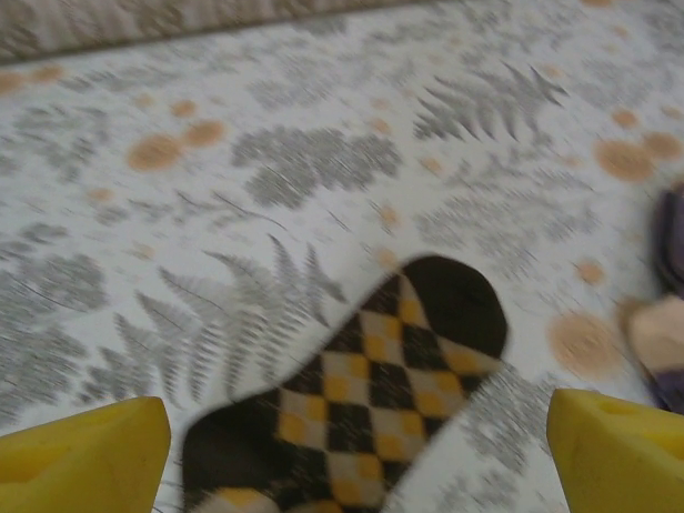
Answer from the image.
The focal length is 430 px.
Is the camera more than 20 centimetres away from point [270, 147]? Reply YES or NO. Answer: YES
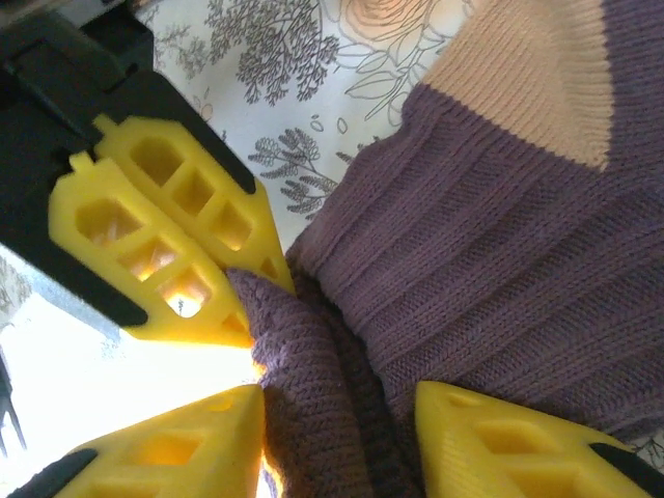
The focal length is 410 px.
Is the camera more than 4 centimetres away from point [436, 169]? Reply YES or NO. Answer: YES
